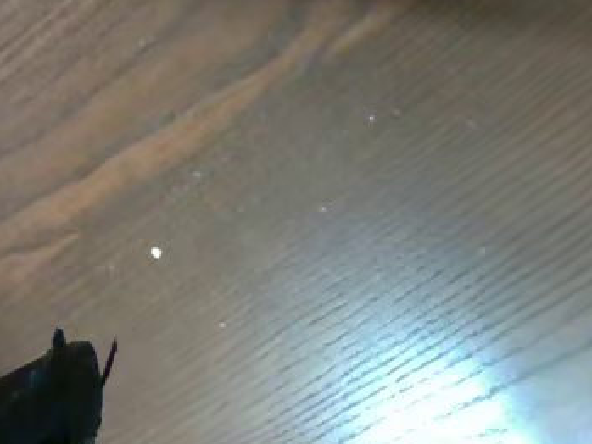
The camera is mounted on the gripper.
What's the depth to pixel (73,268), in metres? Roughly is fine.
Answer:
approximately 0.27 metres
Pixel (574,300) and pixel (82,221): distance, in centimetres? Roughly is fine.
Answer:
approximately 22 centimetres
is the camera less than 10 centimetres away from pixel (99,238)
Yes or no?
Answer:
no
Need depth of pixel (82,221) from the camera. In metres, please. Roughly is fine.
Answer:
approximately 0.27 metres
